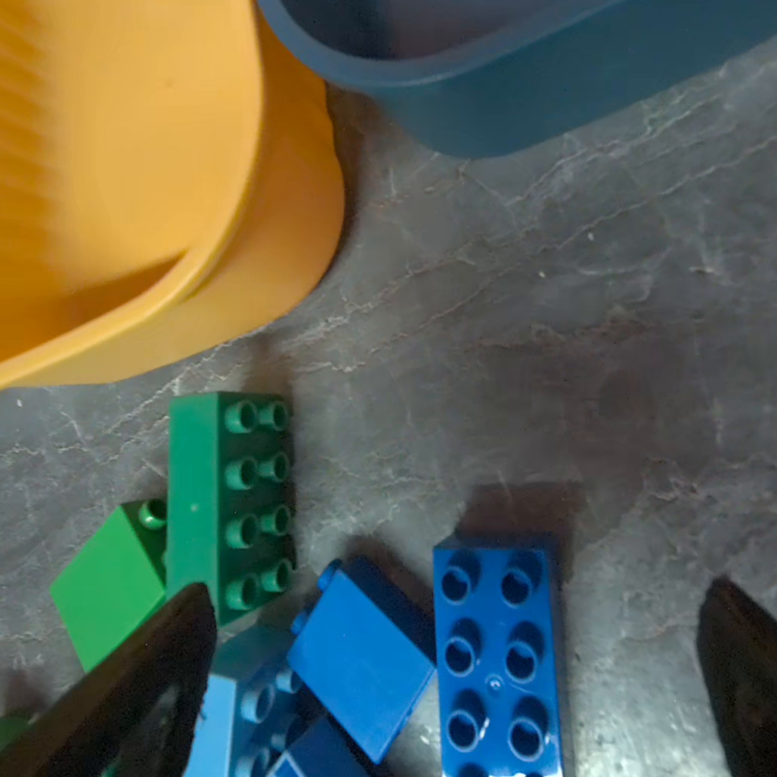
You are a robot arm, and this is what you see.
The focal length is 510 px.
Assuming x increases rightward, does the yellow container at [98, 181] have a smaller x-coordinate than the image's centre pixel?
yes
If I poke the yellow container at [98, 181] on its right side, will it slide toward the centre of the photo?
no
